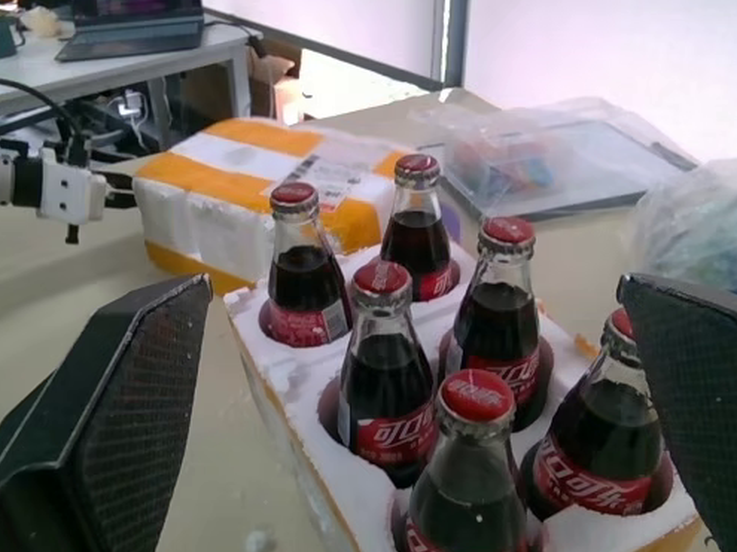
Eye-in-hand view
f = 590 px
Tell me which of the point at (713, 503) and the point at (279, 222) sits nearer to the lens.
(A) the point at (713, 503)
(B) the point at (279, 222)
A
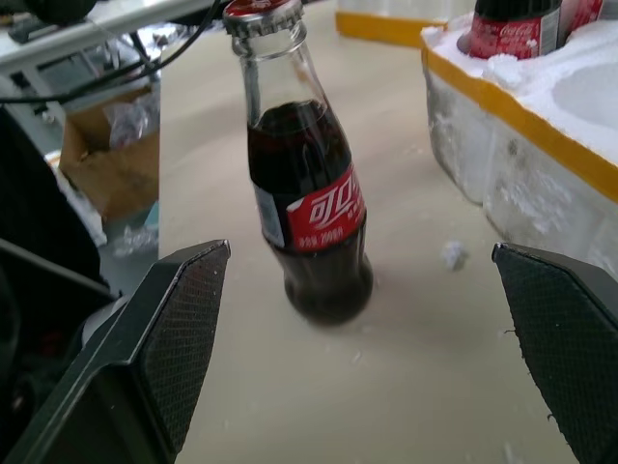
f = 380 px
Tell me which of the point at (594, 162) and the point at (465, 93) sits nearer to the lens.
(A) the point at (465, 93)
(B) the point at (594, 162)
B
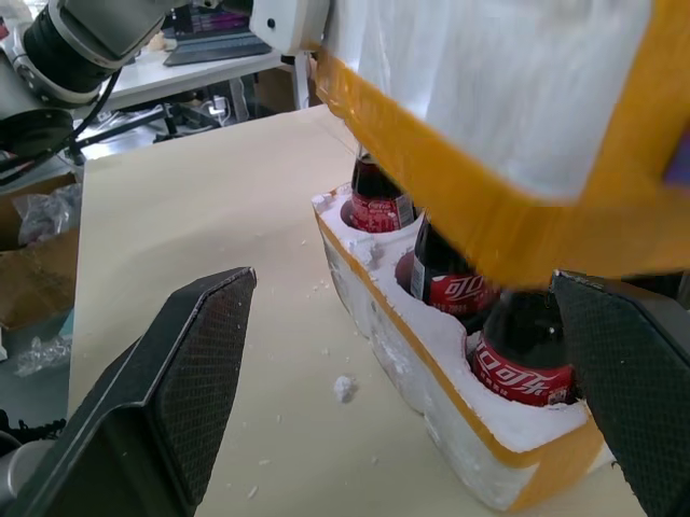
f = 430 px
Tell me which of the point at (371, 218) and the point at (151, 369) sits nearer to the lens.
(A) the point at (151, 369)
(B) the point at (371, 218)
A
